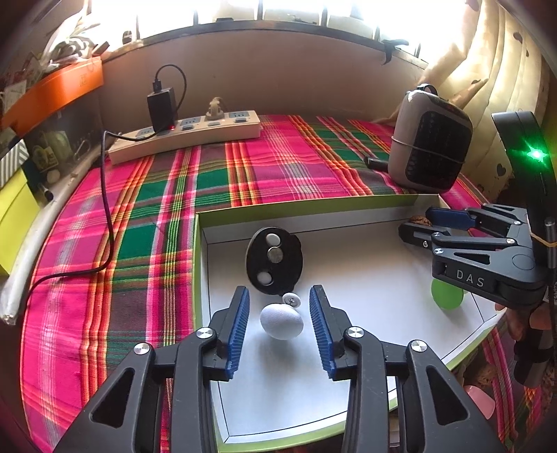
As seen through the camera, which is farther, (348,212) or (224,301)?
(348,212)

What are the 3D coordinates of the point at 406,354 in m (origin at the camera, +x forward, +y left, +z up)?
(0.065, -0.051, -0.046)

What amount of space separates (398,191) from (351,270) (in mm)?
146

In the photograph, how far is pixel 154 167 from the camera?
0.810 ft

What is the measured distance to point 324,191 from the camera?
0.723 feet

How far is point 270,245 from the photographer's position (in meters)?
0.137

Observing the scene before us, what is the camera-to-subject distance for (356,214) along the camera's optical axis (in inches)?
6.94

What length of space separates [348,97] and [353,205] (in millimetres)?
401

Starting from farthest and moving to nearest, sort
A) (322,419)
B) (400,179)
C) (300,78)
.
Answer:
(300,78) → (400,179) → (322,419)

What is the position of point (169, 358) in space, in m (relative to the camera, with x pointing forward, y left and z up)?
(0.066, 0.042, -0.047)

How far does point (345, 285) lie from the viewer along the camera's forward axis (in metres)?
0.149

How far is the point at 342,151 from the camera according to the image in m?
0.294

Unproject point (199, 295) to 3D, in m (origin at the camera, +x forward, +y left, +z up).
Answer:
(0.109, 0.043, -0.032)

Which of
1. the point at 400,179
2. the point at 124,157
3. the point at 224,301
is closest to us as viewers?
the point at 224,301

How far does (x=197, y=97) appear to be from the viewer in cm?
37.1

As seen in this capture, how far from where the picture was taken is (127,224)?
0.176 m

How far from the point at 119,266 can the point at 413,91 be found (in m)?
0.349

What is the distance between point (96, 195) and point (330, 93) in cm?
49.3

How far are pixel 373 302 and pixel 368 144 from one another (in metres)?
0.296

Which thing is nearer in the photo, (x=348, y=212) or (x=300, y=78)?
(x=348, y=212)

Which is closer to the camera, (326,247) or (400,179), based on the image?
(326,247)

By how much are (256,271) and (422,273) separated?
5.65 inches

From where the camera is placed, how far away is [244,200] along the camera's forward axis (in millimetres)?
202
